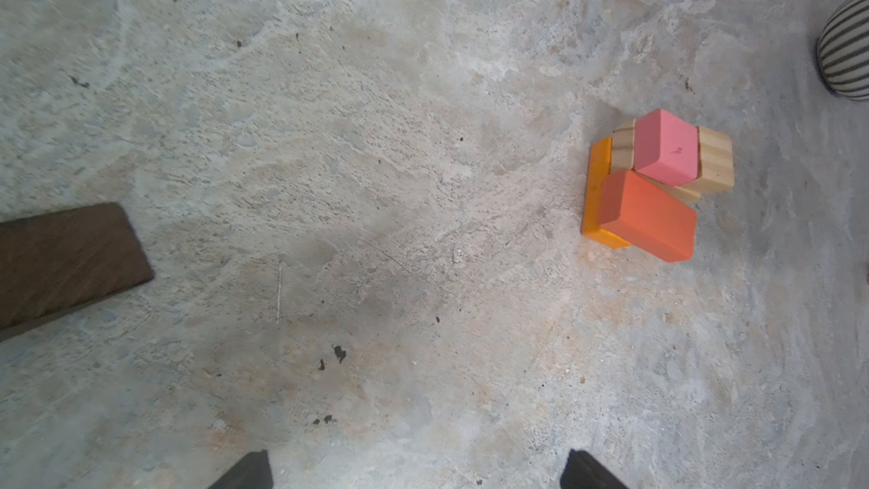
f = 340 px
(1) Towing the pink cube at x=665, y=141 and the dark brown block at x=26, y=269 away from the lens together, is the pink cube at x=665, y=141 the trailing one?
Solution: no
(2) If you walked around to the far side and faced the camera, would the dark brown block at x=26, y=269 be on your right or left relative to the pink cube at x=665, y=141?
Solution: right
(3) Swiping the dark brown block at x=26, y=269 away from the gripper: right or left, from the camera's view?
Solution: left
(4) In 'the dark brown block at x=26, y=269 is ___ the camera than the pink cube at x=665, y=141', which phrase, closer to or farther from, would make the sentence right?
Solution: closer to
